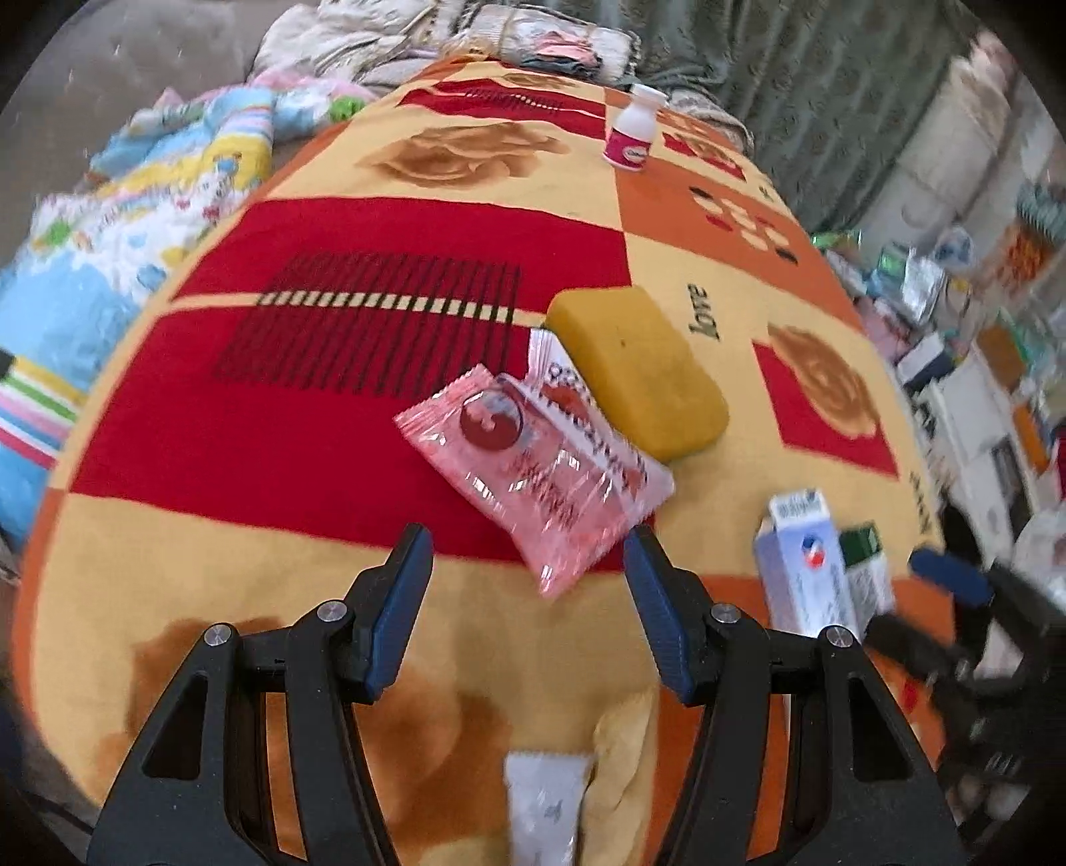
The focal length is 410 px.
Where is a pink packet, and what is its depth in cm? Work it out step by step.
Location: (531, 452)
Endpoints: (467, 373), (615, 542)
Apparent size = sqrt((615 - 467)**2 + (542 - 373)**2) = 225 px
Real size ~ 9.3 cm
Distance from the camera = focal length * real size / apparent size = 410 * 9.3 / 225 = 16.9 cm
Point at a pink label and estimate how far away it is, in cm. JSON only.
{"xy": [627, 151], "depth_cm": 36.8}
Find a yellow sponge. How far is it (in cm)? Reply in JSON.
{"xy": [649, 386], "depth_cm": 17.8}
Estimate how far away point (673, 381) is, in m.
0.184
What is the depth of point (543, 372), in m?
0.166
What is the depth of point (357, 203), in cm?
25.7
